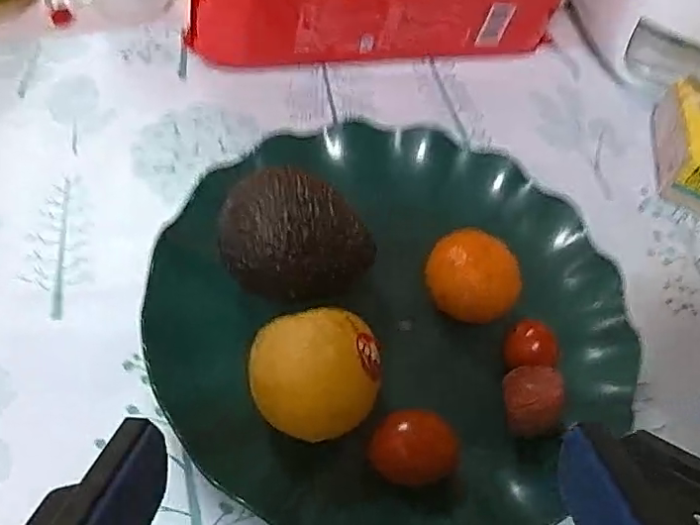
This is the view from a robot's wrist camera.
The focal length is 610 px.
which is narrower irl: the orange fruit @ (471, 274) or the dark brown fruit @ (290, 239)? orange fruit
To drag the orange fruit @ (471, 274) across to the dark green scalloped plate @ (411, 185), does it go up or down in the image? up
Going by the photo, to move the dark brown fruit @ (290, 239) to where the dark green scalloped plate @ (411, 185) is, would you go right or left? right
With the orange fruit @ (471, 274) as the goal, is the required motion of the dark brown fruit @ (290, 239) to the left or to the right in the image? right
